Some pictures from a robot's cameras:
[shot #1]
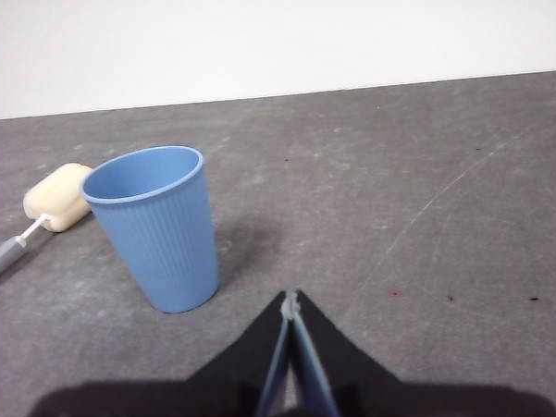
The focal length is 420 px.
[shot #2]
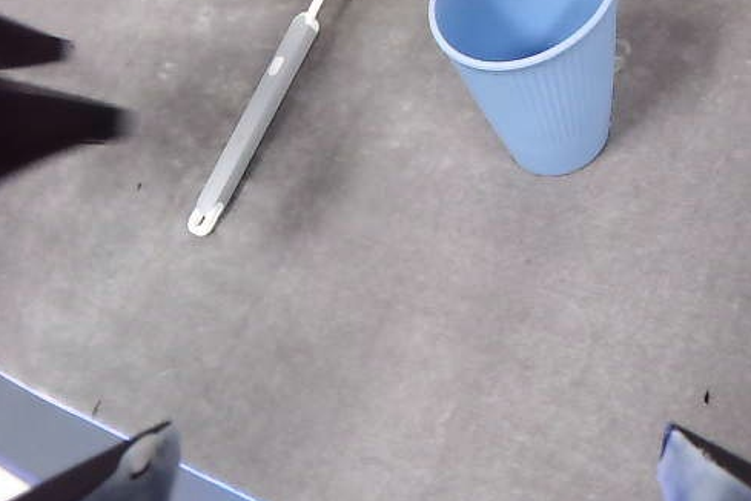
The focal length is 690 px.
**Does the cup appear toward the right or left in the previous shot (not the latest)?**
left

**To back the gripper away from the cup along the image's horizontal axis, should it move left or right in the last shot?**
left

